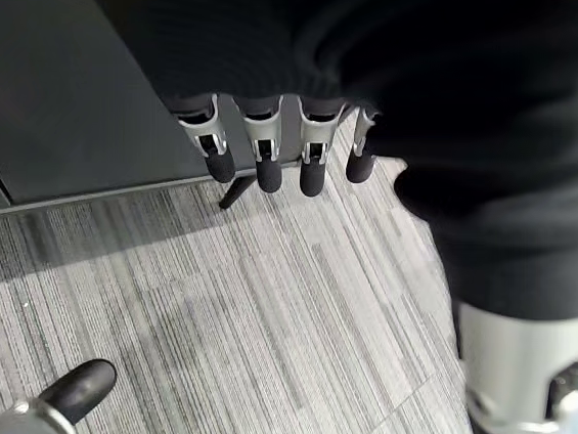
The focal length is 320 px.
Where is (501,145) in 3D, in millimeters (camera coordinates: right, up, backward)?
(36, 12, -54)

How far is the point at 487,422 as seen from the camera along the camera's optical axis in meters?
0.082

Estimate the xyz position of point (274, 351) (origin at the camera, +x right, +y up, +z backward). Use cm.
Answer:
(-3.0, -28.3, -65.8)

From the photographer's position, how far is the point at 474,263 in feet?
0.236

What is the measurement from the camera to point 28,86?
0.218 m

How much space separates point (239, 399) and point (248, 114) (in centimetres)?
61.0

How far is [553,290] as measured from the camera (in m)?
0.065

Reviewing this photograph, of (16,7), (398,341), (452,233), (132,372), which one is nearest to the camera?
(452,233)

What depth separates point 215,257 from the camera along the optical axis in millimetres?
677

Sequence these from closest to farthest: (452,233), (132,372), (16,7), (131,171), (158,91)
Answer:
(452,233), (158,91), (16,7), (131,171), (132,372)

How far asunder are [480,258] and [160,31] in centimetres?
8.6

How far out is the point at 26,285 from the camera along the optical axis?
52.2 cm

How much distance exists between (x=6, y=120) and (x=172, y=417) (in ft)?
1.681

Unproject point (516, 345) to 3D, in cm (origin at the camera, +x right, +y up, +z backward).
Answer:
(5.4, -3.1, -7.4)

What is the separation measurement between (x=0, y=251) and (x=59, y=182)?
1.053 ft

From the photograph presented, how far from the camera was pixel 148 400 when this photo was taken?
533 mm

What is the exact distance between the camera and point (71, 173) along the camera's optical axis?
32.5 centimetres

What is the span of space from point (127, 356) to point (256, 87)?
60.0 centimetres

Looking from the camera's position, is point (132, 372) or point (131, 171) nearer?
point (131, 171)

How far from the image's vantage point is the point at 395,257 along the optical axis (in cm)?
91.3

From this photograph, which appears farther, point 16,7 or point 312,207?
point 312,207

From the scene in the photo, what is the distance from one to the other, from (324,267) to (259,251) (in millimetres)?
177

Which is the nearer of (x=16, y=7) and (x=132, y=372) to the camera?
(x=16, y=7)
